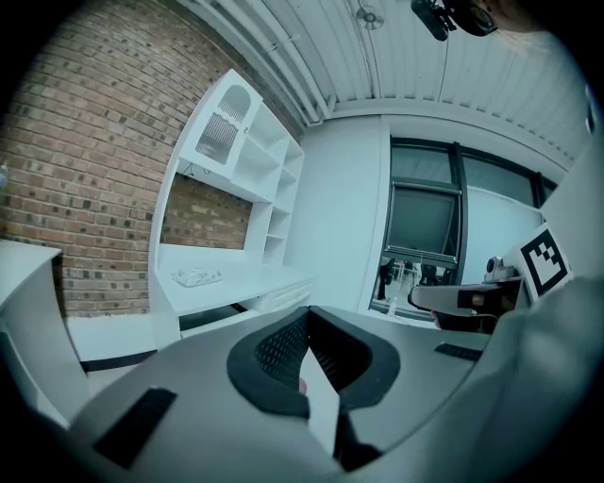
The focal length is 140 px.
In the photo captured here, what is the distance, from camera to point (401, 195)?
1.418 m

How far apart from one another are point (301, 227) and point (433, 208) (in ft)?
5.027

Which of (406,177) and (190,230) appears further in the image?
(406,177)

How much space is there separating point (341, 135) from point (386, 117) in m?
0.615

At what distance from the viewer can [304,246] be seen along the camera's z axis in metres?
1.491

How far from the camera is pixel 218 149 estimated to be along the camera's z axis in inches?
23.24

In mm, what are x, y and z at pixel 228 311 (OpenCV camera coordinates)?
(-413, 396, 686)

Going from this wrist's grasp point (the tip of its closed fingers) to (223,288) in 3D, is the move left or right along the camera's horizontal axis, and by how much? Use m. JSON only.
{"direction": "left", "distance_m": 0.327}

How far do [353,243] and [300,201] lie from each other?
0.734 metres

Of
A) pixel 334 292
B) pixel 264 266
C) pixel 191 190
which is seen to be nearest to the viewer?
pixel 191 190

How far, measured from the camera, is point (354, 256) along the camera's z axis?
1.309 meters

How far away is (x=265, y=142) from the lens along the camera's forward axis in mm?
1119

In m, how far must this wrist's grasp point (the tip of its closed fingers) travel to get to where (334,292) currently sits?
1.347

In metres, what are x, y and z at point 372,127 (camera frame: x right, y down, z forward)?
(0.807, -1.329, 1.330)

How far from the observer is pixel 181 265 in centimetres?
59.9

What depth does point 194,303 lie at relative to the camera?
1.124 feet

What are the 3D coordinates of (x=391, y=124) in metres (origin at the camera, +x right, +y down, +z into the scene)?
(1.058, -1.412, 1.282)

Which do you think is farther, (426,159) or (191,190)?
(426,159)

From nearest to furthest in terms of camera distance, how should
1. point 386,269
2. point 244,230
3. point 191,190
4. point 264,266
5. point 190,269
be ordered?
point 190,269, point 191,190, point 264,266, point 244,230, point 386,269

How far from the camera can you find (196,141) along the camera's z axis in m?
0.482

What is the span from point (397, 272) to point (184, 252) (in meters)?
1.923

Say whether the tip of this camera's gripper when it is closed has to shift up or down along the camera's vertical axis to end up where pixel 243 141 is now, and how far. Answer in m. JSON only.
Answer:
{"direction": "up", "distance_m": 0.624}

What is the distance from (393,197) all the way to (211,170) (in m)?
1.703

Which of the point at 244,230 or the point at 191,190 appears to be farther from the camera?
the point at 244,230

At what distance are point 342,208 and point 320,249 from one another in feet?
1.526

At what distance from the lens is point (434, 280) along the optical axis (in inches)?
48.12

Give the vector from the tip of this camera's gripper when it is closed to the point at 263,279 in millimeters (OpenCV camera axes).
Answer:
(-227, 164, 640)
